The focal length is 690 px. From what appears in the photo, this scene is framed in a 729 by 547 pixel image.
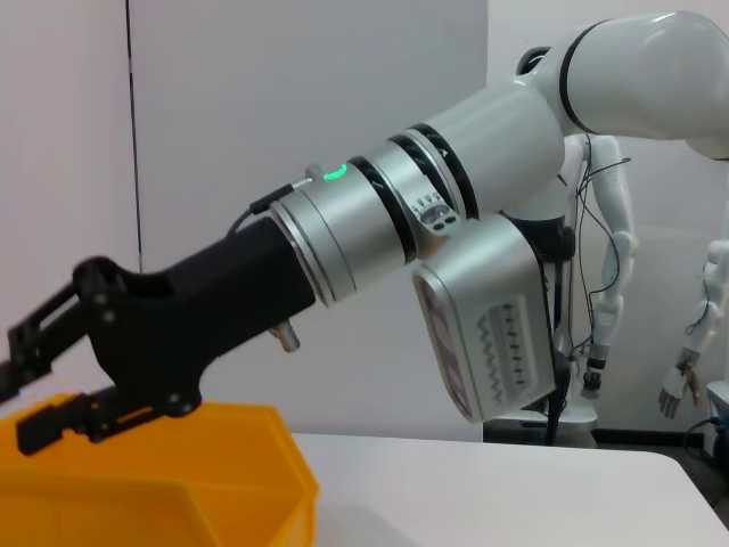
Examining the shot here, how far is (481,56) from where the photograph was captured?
2.395 ft

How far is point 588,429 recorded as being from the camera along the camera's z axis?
7.670 ft

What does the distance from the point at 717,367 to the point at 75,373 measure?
2.553 metres

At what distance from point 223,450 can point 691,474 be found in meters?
2.465

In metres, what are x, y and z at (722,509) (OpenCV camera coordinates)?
(1.189, 0.760, 2.275)

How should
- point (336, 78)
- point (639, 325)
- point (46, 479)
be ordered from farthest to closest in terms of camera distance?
1. point (639, 325)
2. point (336, 78)
3. point (46, 479)

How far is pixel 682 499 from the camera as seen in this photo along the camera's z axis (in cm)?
62.8

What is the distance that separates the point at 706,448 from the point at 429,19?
246.4 centimetres

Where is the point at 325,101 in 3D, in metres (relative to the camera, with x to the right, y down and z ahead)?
(-0.034, -0.189, 0.751)

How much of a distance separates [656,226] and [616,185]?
1.544 ft

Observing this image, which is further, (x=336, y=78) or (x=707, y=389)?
(x=707, y=389)

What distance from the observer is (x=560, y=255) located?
2325 millimetres

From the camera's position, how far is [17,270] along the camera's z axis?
2.005 ft

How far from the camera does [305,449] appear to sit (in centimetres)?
75.7

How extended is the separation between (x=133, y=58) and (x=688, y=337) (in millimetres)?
2124

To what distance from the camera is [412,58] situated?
73.5cm

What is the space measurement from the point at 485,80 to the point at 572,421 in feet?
5.993

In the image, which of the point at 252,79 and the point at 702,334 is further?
the point at 702,334

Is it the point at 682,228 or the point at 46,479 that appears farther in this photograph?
the point at 682,228

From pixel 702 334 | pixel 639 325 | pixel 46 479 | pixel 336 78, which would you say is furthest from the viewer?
pixel 639 325

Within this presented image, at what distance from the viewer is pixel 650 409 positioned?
266.2 cm

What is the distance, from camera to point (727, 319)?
2555 mm

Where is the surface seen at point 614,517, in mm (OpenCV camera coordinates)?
(218, 205, 594)
